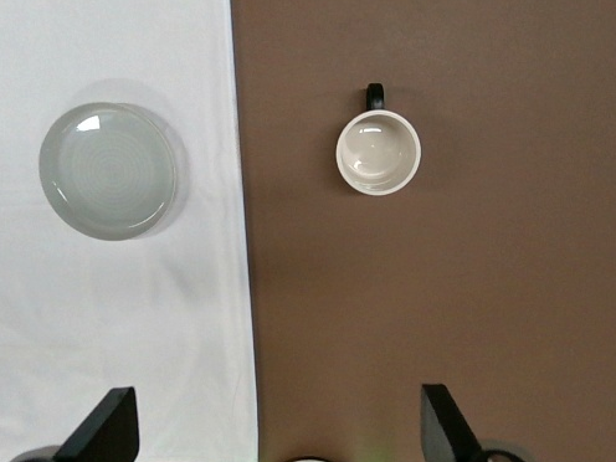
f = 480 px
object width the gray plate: 18 centimetres
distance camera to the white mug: 61 centimetres
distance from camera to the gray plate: 64 centimetres
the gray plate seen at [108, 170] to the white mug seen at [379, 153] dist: 36 centimetres
